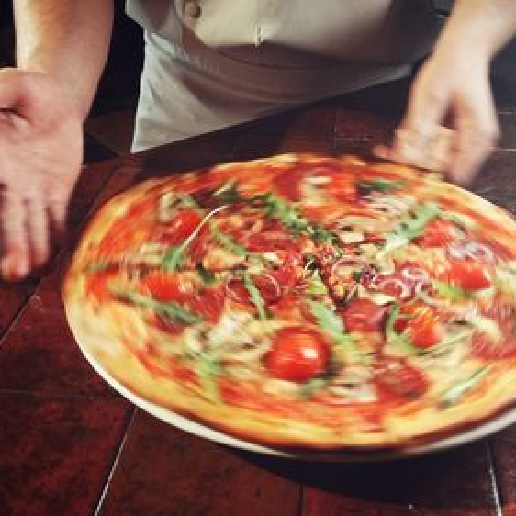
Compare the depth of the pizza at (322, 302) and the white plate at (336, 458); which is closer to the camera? white plate
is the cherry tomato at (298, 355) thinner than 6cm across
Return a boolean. True
